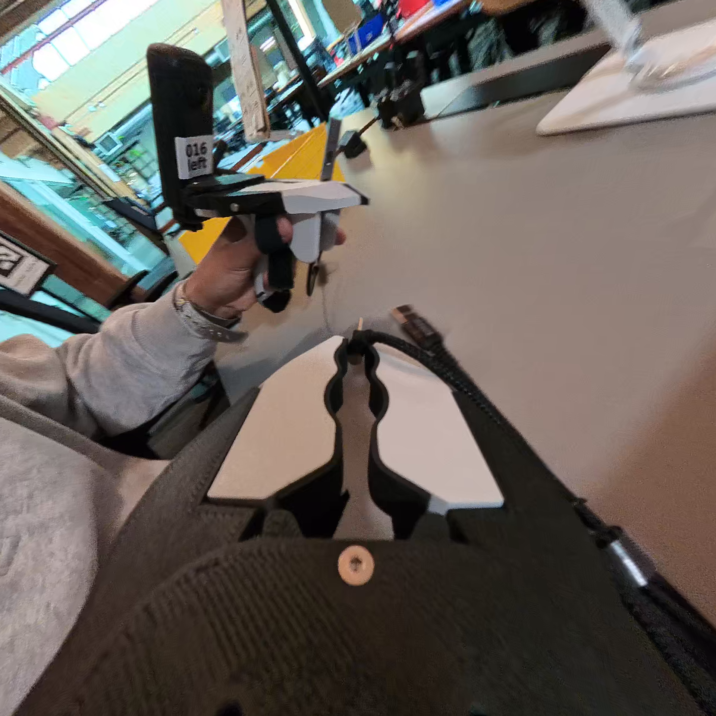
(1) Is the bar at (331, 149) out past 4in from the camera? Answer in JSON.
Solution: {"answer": true}
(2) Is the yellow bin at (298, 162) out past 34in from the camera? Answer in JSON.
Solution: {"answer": false}
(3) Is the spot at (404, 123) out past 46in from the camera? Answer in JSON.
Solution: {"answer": false}
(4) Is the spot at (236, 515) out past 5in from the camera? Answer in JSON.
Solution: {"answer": false}
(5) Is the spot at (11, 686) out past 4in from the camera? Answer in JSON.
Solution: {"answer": true}
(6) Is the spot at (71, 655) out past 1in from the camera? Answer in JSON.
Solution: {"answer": true}
